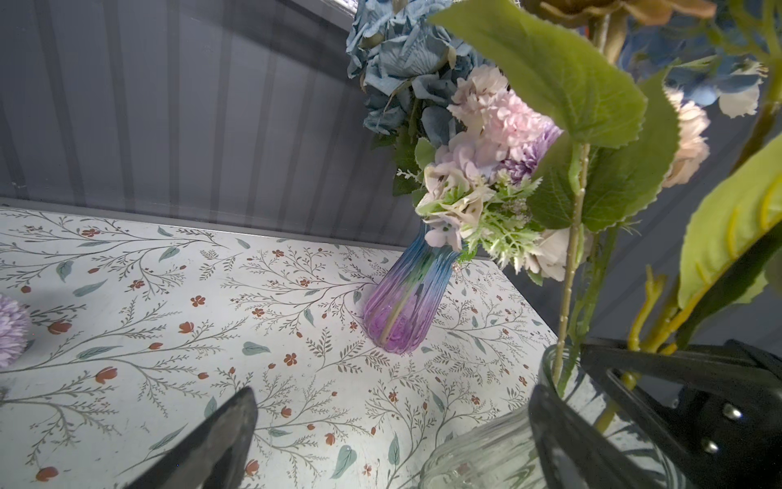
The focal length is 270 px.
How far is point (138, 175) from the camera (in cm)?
41.9
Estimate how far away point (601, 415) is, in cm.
20.2
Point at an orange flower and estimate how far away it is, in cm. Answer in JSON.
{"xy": [107, 374], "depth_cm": 26.6}
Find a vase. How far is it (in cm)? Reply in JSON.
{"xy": [403, 302], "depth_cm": 38.2}
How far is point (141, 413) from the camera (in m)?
0.255
